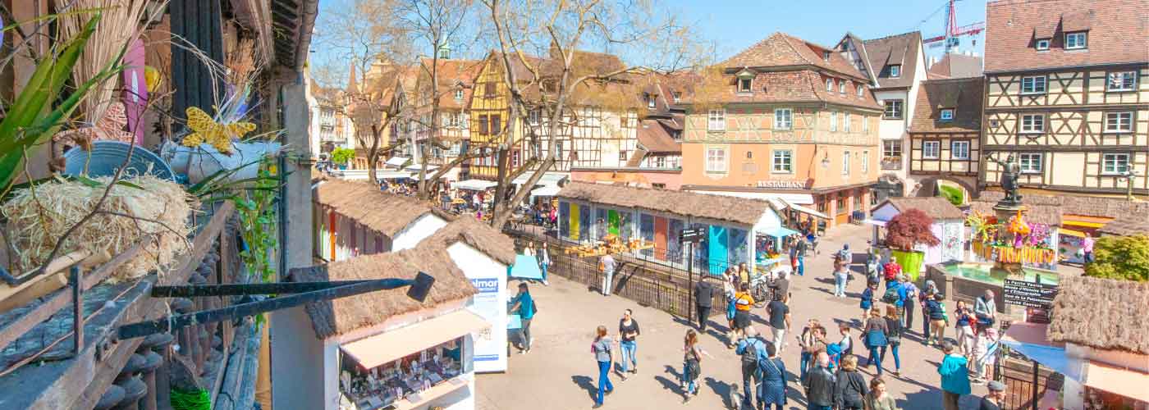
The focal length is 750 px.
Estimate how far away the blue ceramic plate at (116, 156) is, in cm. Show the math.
Edges: (62, 172), (177, 178)
True span ≈ 39.6 cm
Apparent span = √((177 − 62)² + (178 − 172)²) = 115 px
Distance = focal length × true span ÷ apparent span = 750 × 39.6 ÷ 115 = 258.3 cm
